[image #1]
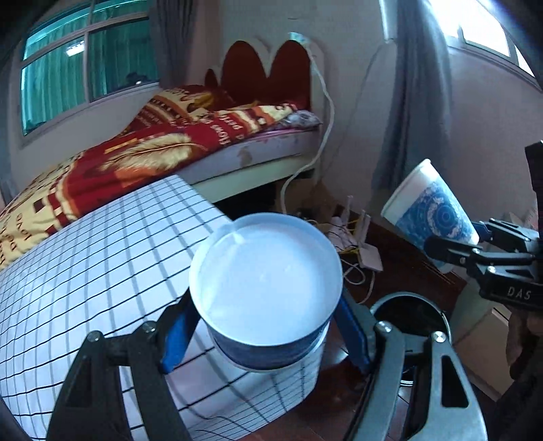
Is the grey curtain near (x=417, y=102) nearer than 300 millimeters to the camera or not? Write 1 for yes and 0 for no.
0

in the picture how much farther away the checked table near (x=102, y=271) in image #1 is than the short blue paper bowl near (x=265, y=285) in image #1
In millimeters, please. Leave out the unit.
161

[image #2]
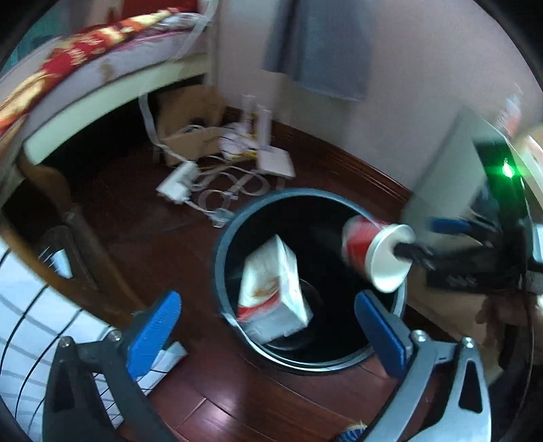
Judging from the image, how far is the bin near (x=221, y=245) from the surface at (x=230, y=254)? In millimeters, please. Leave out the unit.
21

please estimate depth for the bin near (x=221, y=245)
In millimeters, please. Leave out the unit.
239

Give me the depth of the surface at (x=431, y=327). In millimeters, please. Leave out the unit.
411

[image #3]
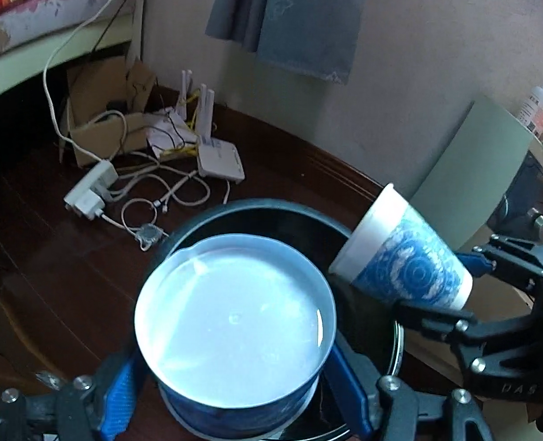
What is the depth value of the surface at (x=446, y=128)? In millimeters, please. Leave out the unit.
521

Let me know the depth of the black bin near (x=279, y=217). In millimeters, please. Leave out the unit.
295

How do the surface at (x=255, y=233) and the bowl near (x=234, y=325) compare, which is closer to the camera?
bowl near (x=234, y=325)

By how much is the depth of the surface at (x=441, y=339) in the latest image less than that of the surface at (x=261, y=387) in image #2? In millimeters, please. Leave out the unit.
224

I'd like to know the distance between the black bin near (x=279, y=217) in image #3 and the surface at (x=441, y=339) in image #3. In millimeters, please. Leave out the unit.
208

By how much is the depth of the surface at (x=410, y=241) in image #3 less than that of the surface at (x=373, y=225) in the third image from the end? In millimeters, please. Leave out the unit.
780

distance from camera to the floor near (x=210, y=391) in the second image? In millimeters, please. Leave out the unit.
323

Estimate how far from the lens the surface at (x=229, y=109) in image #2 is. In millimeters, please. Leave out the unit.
824

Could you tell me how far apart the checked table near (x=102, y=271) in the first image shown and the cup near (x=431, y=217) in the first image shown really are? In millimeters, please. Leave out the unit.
416

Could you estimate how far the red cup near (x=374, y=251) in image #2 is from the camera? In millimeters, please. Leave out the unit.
177

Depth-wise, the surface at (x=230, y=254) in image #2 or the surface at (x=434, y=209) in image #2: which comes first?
surface at (x=230, y=254) in image #2

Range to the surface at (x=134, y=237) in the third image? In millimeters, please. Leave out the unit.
483

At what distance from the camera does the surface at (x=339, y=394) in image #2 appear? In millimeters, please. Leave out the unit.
332

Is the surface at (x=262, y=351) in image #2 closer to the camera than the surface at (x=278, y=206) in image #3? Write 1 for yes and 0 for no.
1

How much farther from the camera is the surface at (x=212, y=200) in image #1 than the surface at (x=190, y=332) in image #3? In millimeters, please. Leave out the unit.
663

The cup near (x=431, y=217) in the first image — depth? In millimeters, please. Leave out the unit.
125

